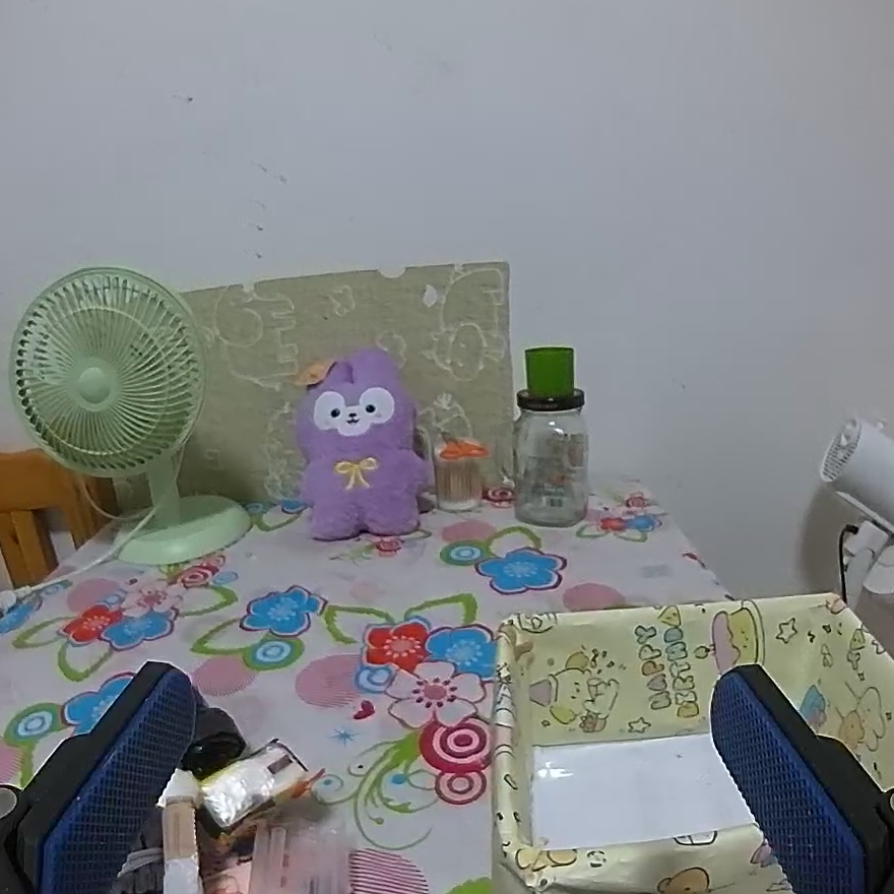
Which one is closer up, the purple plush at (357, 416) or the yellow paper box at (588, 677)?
the yellow paper box
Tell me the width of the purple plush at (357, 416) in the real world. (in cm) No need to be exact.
13 cm
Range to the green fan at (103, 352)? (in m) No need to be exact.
0.52 m
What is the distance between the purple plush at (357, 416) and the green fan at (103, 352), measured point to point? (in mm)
284 mm
